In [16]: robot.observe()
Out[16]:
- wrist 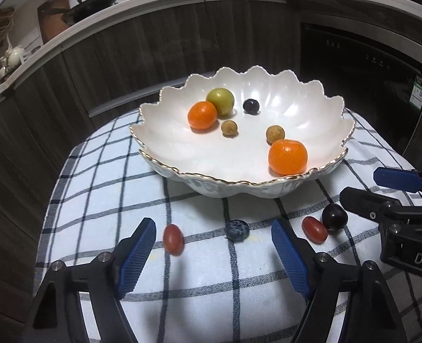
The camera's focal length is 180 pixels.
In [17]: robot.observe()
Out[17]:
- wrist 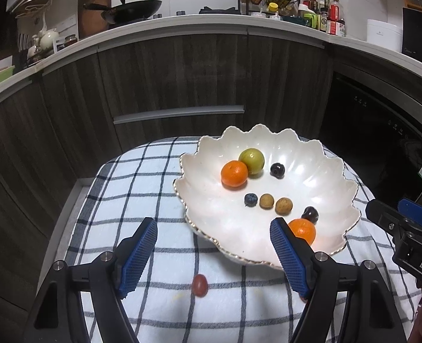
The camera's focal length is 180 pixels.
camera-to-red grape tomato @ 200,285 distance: 18.6 centimeters
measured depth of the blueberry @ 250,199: 27.6 centimeters
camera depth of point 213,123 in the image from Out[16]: 27.0 centimeters
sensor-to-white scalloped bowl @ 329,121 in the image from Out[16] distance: 20.2 centimeters
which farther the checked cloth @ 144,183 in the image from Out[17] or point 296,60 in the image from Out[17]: point 296,60 in the image from Out[17]
